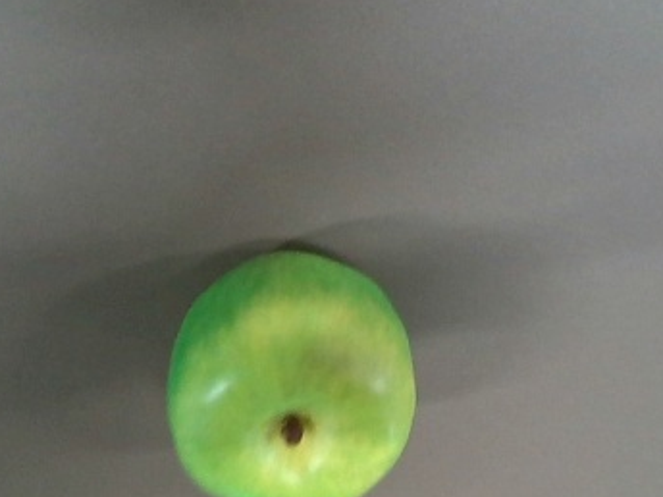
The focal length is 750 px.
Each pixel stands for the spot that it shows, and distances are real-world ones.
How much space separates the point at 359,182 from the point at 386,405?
75 mm

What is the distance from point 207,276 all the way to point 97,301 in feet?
0.14

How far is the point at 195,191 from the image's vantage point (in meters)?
0.25

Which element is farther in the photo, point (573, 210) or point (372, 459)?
point (573, 210)

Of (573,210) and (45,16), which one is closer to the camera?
(45,16)

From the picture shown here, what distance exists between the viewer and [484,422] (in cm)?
29.8

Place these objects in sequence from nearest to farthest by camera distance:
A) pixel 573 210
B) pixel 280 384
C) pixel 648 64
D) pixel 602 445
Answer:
1. pixel 280 384
2. pixel 648 64
3. pixel 573 210
4. pixel 602 445

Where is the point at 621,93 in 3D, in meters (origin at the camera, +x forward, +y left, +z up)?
(0.238, -0.092, 0.049)

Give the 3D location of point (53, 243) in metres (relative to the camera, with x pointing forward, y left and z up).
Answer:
(0.254, 0.095, 0.002)

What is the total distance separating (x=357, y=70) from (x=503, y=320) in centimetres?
10.8

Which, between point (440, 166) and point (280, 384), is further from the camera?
point (440, 166)

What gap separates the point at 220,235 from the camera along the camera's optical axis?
0.838 feet

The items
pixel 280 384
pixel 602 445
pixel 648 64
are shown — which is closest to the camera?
pixel 280 384

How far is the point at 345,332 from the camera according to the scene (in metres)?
0.21

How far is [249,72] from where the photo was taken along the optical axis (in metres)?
0.23

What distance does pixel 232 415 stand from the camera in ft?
0.69

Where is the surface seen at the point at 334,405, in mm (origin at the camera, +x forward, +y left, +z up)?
(211, -1, -45)

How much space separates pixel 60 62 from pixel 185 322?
8.8cm

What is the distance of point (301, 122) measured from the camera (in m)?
0.24

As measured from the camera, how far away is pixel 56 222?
250mm

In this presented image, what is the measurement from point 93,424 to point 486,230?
16.9 cm

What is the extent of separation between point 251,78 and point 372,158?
0.154 ft

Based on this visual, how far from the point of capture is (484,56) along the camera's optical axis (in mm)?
231
